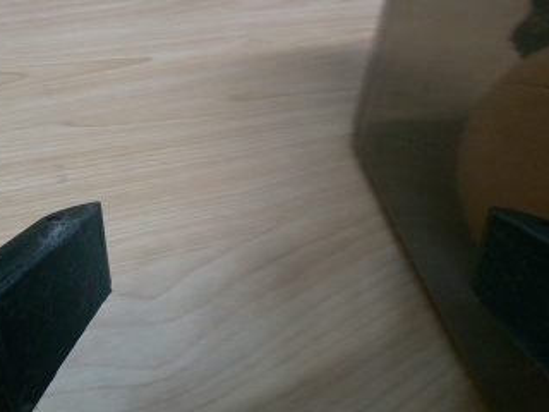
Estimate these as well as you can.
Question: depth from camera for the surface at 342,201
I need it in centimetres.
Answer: It's about 17.9cm away.

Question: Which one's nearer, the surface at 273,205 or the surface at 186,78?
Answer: Going with the surface at 273,205.

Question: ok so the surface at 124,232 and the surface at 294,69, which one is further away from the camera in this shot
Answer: The surface at 294,69 is deeper.

